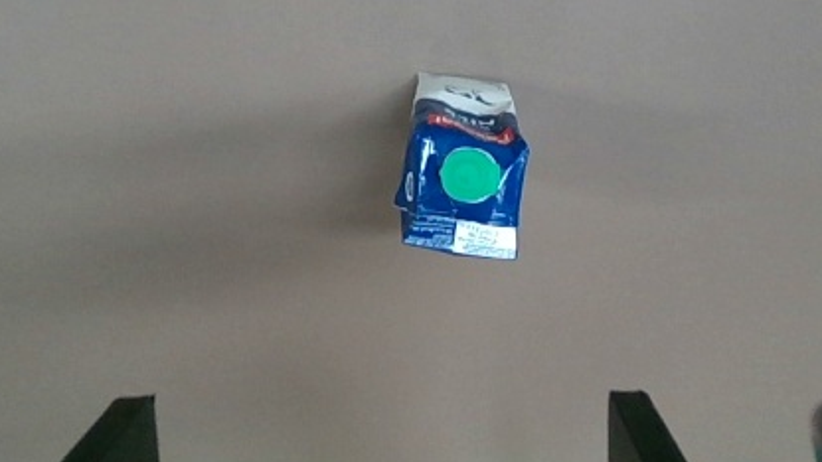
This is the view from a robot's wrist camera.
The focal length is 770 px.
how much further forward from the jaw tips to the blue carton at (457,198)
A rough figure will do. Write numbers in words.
Twenty-eight centimetres.
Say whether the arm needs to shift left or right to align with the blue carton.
Right.
